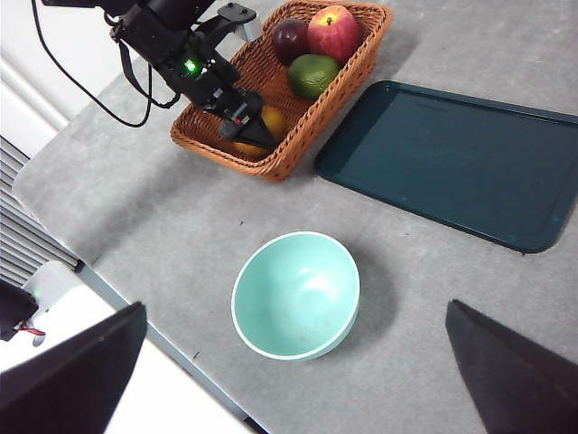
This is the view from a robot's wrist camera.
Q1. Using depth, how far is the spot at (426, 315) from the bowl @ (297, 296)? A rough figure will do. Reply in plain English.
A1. The spot at (426, 315) and the bowl @ (297, 296) sit about 12 cm from each other.

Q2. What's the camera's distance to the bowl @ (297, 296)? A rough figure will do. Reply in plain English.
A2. The bowl @ (297, 296) lies at roughly 41 cm from the camera.

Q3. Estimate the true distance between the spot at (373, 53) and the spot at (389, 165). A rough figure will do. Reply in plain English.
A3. Taking depth into account, the spot at (373, 53) and the spot at (389, 165) are 17 cm apart.

